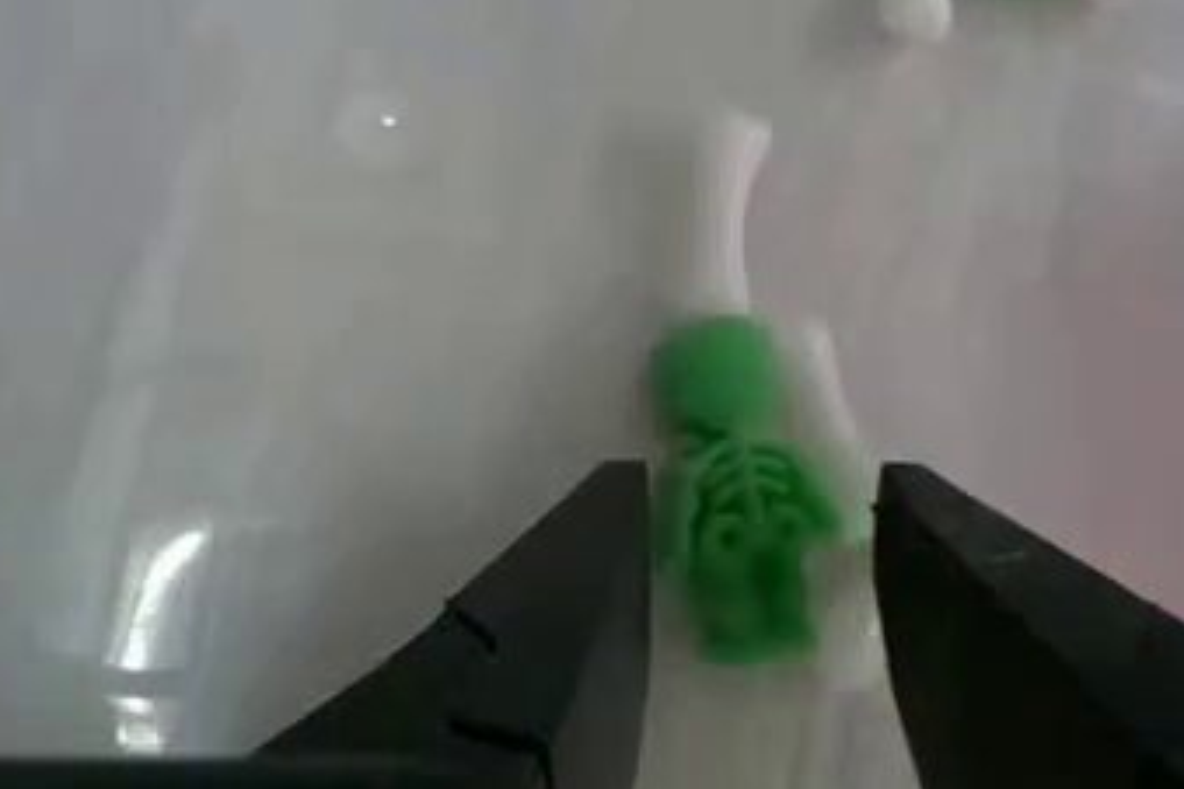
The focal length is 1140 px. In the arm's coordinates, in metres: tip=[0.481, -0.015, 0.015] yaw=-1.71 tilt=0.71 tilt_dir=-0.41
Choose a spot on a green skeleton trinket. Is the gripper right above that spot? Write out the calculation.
Green skeleton trinket: at (742, 500)
Spot straight below the gripper: (786, 532)
Error right in the image: about -0.005 m
Error up in the image: about 0.003 m
Image right, in the arm's axes = (cos(yaw), sin(yaw)) = (cos(-1.71), sin(-1.71)) = (-0.139, -0.990)
Image up, in the arm's axes = (-sin(yaw), cos(yaw)) = (0.990, -0.139)
Move = error right * image right + error up * image up = -0.005 * (-0.139, -0.990) + 0.003 * (0.990, -0.139) = (0.004, 0.005) m
New position = tip + move = (0.481, -0.015) + (0.004, 0.005) = (0.485, -0.010) m
Length of the move = sqrt(0.004^2 + 0.005^2) = 0.006 m
Lined up (within 0.02 m)? 0.006 < 0.02, so yes
